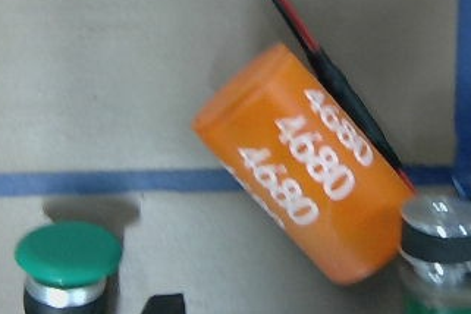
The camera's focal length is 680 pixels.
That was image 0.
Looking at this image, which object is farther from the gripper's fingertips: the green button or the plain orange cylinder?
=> green button
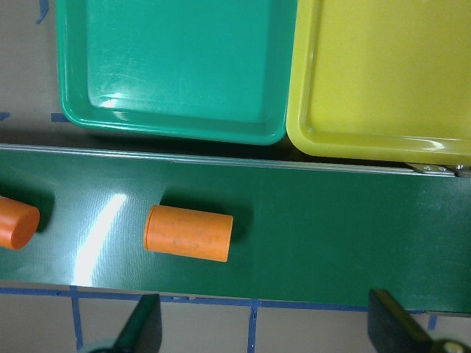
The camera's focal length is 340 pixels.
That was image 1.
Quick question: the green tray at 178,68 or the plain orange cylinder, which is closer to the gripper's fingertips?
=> plain orange cylinder
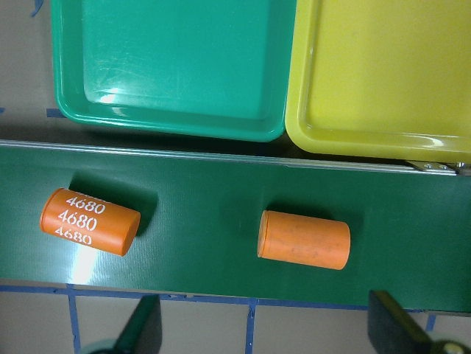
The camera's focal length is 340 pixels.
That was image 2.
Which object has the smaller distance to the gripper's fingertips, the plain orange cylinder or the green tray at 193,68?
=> plain orange cylinder
